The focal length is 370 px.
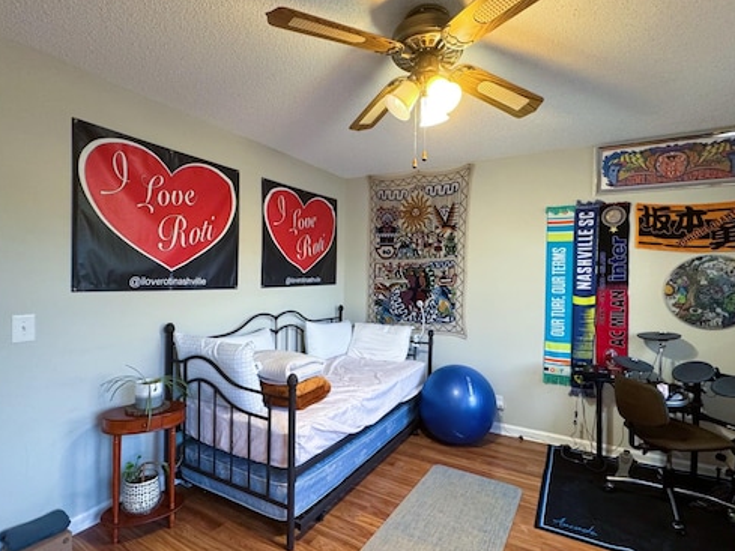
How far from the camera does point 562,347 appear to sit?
3.11m

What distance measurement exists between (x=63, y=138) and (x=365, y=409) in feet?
7.45

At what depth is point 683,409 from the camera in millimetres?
2474

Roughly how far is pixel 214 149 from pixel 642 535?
3540 millimetres

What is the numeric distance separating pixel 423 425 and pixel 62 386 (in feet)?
8.67

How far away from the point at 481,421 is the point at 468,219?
5.83 feet

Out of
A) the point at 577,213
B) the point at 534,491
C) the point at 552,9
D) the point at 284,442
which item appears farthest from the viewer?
the point at 577,213

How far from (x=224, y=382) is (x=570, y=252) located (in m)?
2.80

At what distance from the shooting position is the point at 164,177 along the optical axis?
2.32m

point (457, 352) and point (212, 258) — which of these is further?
point (457, 352)

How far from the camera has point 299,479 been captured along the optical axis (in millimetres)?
1899

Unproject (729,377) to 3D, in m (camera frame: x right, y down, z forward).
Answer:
(2.26, 0.64, 2.34)

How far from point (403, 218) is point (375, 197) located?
0.41 m

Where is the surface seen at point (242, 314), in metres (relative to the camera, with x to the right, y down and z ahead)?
(-0.99, 0.32, 2.92)

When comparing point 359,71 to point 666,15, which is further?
point 359,71

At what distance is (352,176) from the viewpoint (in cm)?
405

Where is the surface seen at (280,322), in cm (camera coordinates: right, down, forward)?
(-78, 42, 329)

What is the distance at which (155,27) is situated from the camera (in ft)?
5.39

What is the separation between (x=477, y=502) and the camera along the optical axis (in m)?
2.29

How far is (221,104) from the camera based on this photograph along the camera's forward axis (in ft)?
7.69

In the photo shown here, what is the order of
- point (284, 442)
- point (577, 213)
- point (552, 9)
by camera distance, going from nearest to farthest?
point (552, 9) → point (284, 442) → point (577, 213)

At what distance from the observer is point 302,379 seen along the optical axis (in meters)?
2.16
